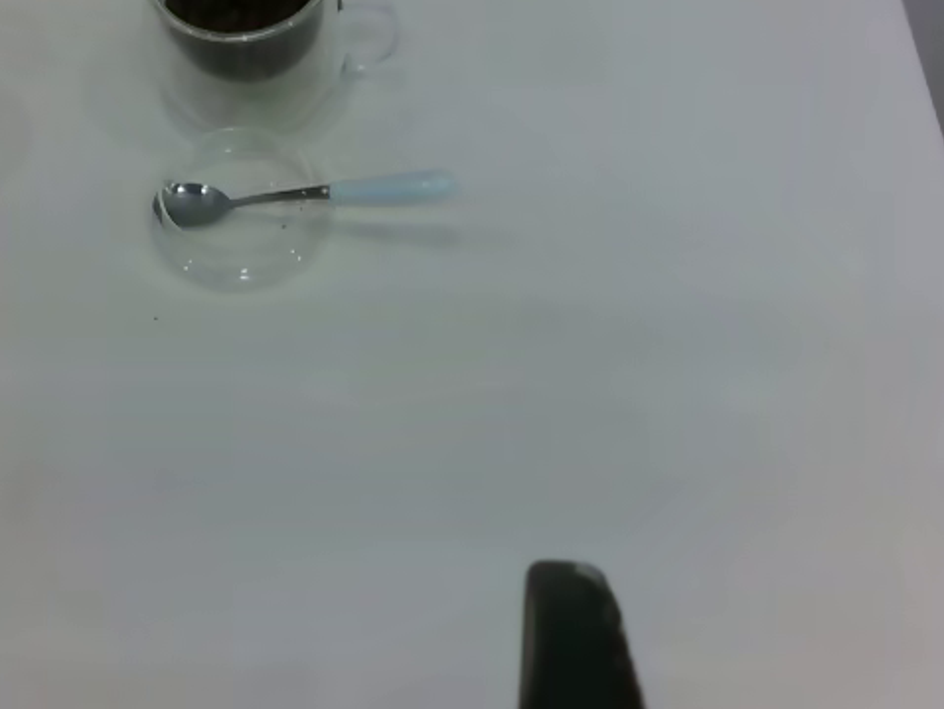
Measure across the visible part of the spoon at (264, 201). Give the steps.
True size ~ 14.6 cm
Opposite edges: (152, 207), (454, 191)
Apparent size = sqrt((454 - 152)**2 + (207 - 191)**2) = 302 px
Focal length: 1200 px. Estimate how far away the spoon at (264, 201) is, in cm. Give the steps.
Depth = focal length * true size / apparent size = 1200 * 14.6 / 302 = 58.0 cm
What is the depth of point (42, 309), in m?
0.551
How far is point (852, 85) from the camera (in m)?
0.612
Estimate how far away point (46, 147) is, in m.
0.602
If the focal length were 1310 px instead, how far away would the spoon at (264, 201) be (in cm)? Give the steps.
Depth = focal length * true size / apparent size = 1310 * 14.6 / 302 = 63.3 cm
